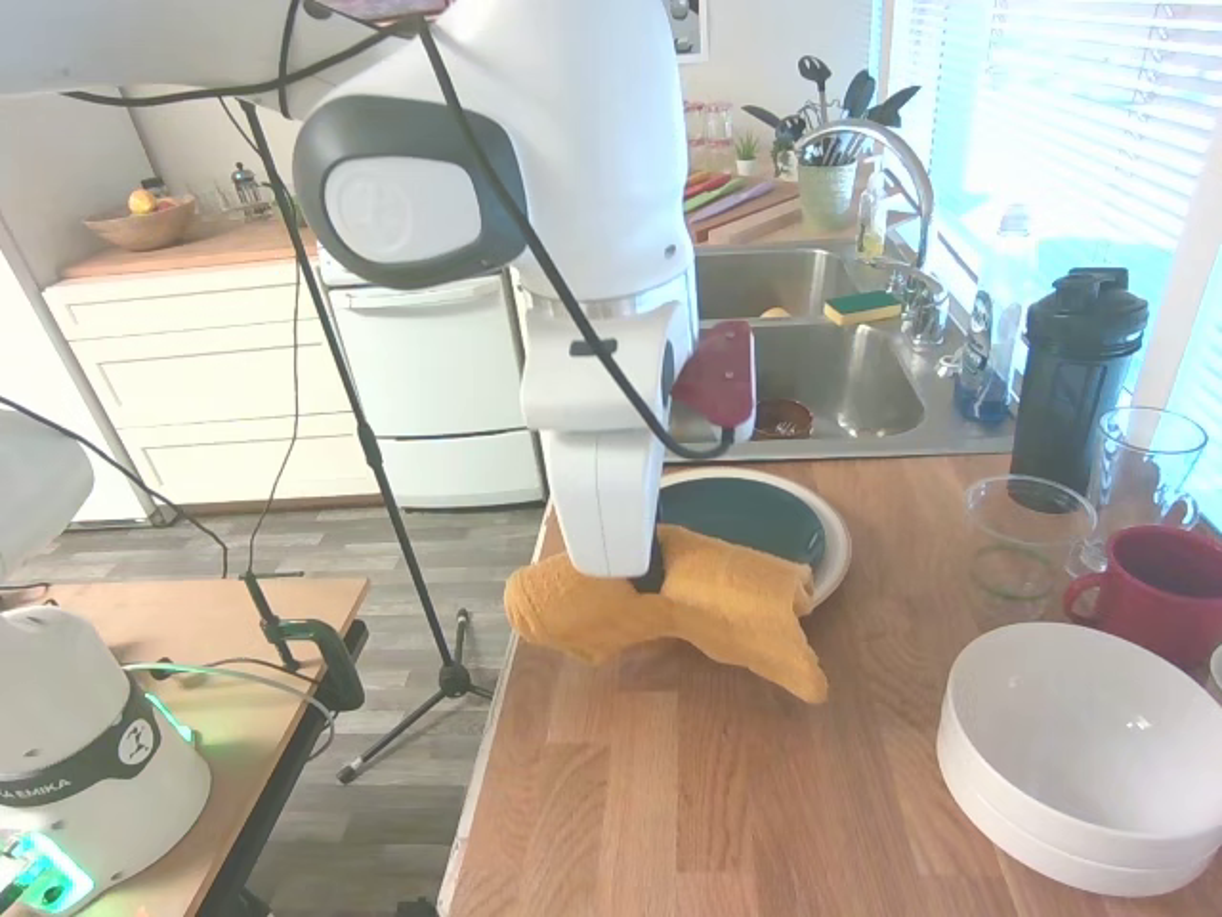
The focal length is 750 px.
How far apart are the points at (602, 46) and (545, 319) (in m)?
0.120
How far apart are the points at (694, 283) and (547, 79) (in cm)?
11.7
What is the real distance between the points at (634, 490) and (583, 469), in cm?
2.5
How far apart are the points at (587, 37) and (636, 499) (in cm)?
18.8
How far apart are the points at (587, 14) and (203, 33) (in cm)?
23.5
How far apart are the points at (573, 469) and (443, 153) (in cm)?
14.2
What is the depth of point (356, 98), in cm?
30.8
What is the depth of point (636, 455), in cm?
33.4
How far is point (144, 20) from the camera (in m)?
0.369
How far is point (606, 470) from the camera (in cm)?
33.7
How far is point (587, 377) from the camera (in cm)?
33.2
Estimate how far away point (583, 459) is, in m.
0.338
